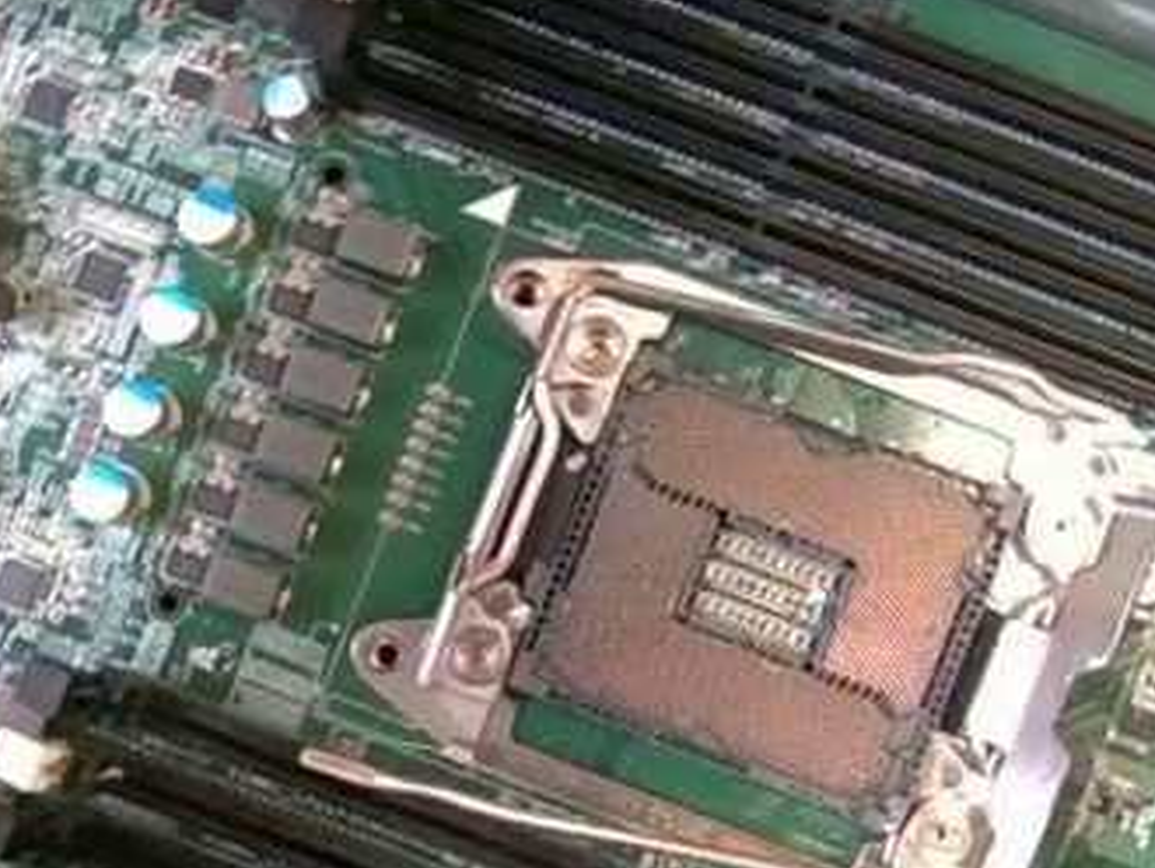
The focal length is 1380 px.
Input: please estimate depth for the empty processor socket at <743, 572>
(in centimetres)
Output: 19.6 cm
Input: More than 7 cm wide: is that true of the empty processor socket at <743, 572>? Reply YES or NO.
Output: NO
